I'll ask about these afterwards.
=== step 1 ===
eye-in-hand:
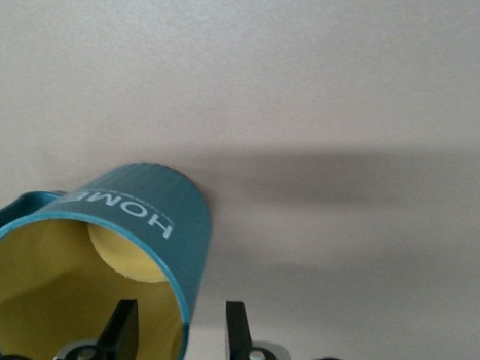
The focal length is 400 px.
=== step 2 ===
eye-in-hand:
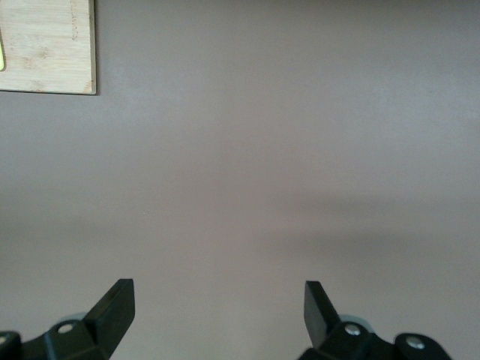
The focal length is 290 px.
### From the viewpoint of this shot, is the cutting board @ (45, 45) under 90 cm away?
yes

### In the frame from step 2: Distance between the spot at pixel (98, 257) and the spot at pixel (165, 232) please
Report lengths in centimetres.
approx. 14.7 cm

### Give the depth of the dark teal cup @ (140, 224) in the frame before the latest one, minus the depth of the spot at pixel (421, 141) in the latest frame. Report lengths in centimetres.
-38.5 cm

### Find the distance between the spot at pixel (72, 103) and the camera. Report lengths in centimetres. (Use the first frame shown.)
approx. 21.2 cm

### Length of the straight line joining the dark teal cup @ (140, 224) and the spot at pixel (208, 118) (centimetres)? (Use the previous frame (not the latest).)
approx. 8.2 cm

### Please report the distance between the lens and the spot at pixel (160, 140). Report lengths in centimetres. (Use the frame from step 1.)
approx. 21.4 cm

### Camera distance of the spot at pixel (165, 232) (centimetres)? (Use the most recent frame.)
approx. 56.3 cm

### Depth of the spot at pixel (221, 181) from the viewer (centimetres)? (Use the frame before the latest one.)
approx. 21.8 cm

